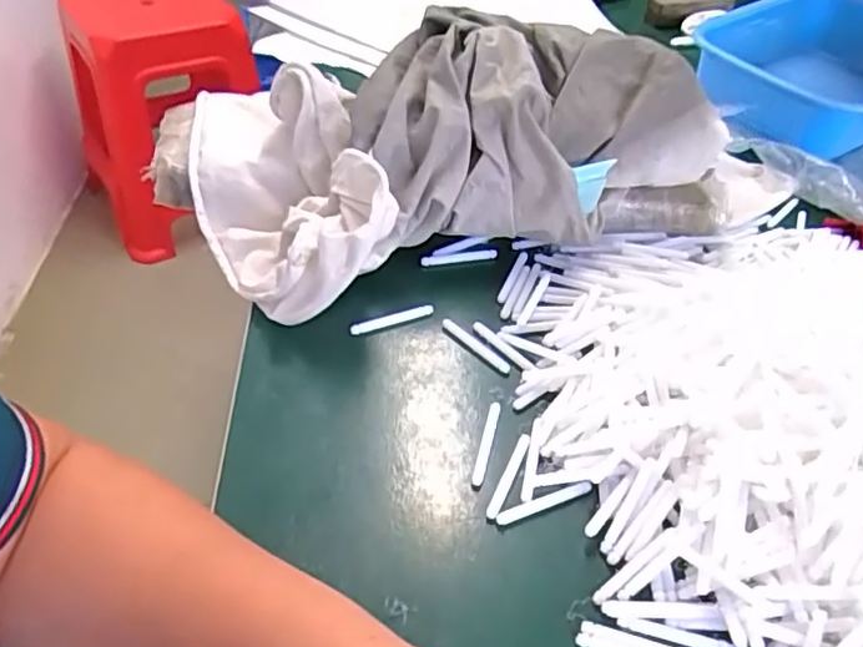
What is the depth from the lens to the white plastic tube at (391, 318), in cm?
47.2
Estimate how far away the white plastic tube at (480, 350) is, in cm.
46.6
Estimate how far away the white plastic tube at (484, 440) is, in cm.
41.1
